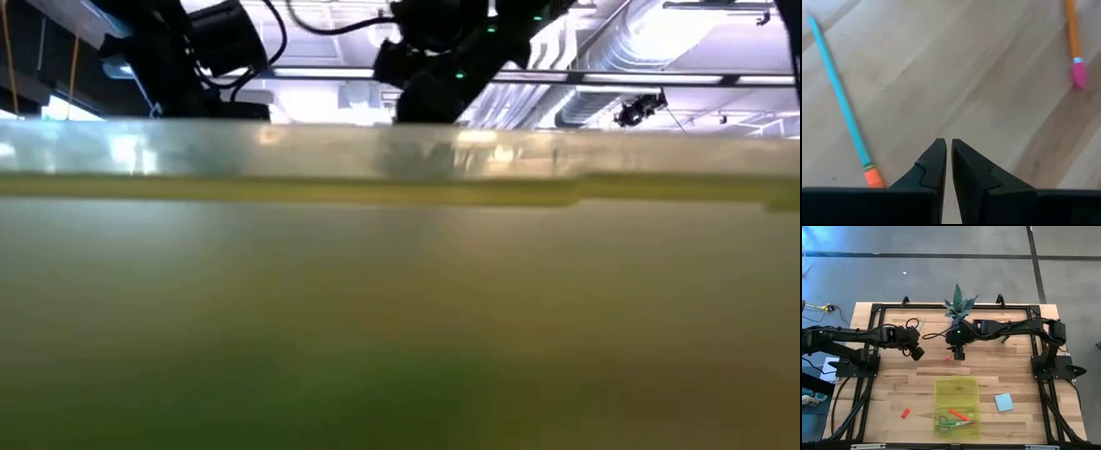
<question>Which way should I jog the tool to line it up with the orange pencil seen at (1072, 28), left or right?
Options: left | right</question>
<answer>right</answer>
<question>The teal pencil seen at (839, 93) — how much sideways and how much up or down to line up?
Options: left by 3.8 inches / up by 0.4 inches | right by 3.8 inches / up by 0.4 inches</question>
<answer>left by 3.8 inches / up by 0.4 inches</answer>
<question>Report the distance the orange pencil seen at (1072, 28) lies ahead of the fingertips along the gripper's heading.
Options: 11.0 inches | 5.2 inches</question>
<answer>5.2 inches</answer>
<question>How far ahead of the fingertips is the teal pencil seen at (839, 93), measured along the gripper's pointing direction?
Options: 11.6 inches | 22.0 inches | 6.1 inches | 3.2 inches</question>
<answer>3.2 inches</answer>
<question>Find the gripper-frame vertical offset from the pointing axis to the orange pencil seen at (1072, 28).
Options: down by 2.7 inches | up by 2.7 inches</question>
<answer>up by 2.7 inches</answer>
